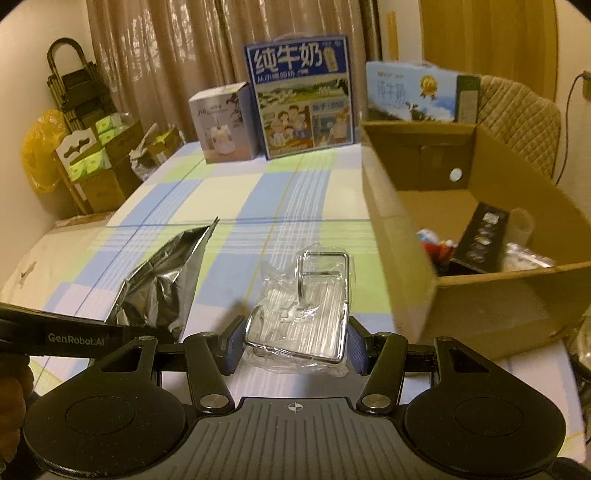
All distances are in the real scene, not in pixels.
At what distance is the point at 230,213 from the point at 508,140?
805mm

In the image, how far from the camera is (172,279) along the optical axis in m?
0.193

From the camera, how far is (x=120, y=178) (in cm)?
110.9

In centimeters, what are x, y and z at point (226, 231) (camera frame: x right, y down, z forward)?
(-11.3, -4.0, 44.7)

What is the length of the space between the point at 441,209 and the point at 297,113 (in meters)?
0.375

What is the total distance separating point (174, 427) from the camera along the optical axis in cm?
4.6

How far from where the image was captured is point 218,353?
0.096 metres

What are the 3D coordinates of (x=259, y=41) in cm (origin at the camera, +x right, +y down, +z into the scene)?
(-20.3, -122.8, 122.6)

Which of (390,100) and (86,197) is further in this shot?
(86,197)

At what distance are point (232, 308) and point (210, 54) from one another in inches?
65.11

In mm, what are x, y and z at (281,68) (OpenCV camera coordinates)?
(-29, -398, 490)

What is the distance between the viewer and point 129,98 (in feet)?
4.890

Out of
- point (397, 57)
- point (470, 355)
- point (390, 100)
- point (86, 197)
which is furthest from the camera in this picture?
point (86, 197)

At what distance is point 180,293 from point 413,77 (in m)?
0.635

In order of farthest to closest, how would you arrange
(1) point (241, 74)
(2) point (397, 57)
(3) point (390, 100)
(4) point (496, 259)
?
(1) point (241, 74)
(2) point (397, 57)
(3) point (390, 100)
(4) point (496, 259)

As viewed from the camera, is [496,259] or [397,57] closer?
[496,259]

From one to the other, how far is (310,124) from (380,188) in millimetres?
390

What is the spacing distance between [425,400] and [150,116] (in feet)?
6.894

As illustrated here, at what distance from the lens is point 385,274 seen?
31.5 centimetres

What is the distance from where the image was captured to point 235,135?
1.984 ft

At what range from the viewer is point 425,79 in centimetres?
46.7

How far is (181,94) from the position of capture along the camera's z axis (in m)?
1.478
